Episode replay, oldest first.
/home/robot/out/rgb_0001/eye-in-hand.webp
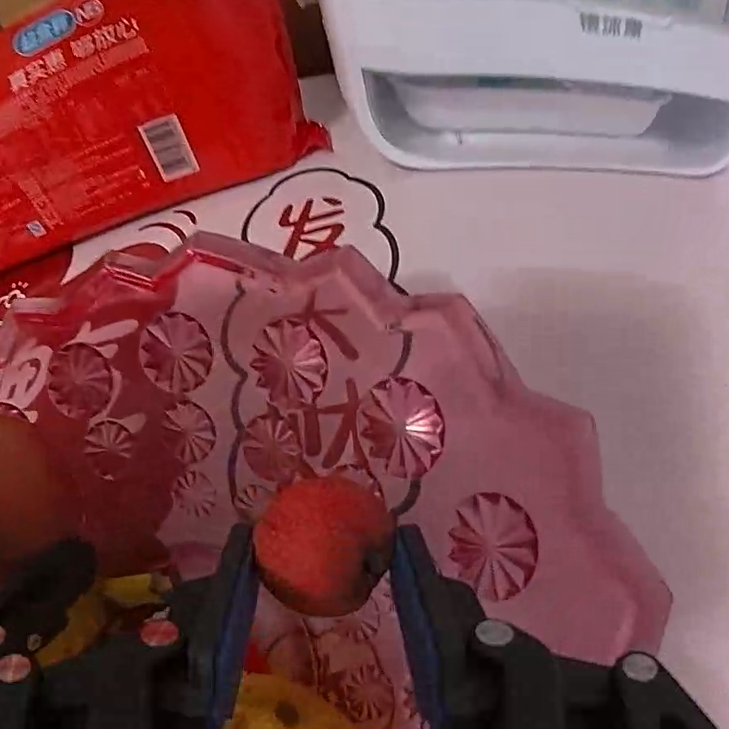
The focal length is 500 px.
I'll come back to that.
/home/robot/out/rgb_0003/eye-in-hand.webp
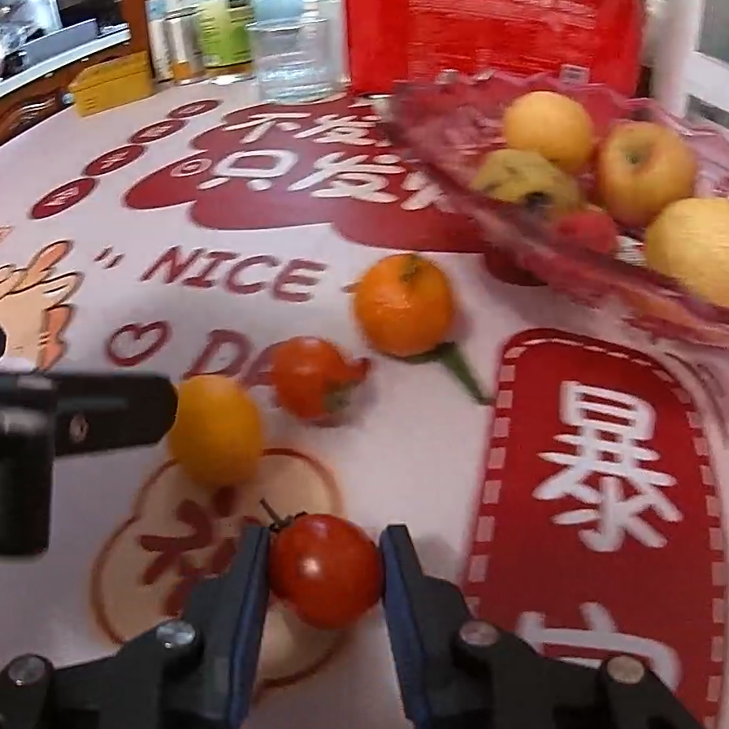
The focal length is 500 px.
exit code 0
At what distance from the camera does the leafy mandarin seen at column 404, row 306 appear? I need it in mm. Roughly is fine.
Around 167 millimetres.
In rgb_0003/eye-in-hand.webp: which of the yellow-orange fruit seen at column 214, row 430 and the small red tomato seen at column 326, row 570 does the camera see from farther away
The yellow-orange fruit is further.
